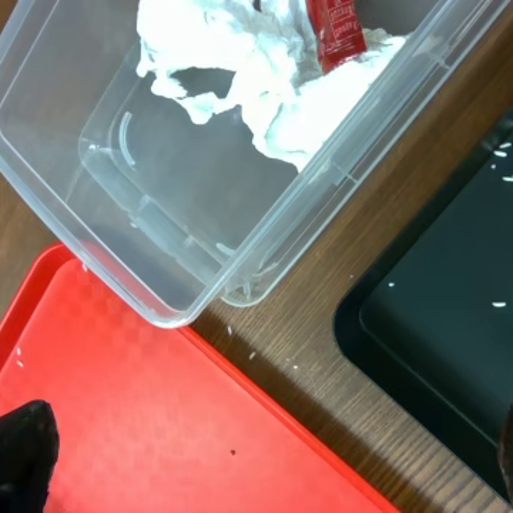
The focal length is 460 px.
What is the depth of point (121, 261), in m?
0.25
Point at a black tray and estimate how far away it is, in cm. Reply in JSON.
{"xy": [463, 356], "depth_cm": 27.9}
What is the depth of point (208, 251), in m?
0.33
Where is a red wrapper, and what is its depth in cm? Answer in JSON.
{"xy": [344, 42], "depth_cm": 25.4}
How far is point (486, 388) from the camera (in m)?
0.28
